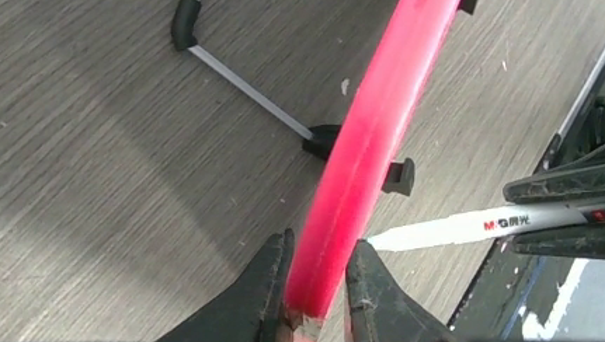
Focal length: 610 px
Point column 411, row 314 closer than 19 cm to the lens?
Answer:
Yep.
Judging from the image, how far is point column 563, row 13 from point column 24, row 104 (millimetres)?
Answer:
Looks like 486 mm.
